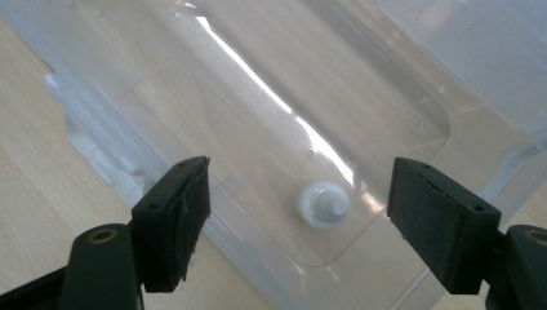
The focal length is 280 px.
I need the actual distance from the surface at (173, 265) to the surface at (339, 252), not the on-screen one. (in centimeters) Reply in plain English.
As the crow flies, the surface at (173, 265) to the surface at (339, 252) is 17.6 centimeters.
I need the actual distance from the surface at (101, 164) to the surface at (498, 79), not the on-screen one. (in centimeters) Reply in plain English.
As the crow flies, the surface at (101, 164) to the surface at (498, 79) is 31.5 centimeters.
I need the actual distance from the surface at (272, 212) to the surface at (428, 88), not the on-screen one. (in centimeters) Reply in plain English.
As the crow flies, the surface at (272, 212) to the surface at (428, 88) is 16.8 centimeters.
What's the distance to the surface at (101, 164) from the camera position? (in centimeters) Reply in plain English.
The surface at (101, 164) is at a depth of 16.8 centimeters.
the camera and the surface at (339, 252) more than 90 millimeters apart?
Yes.
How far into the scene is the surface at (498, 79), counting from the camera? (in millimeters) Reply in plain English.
The z-distance from the camera to the surface at (498, 79) is 239 millimeters.
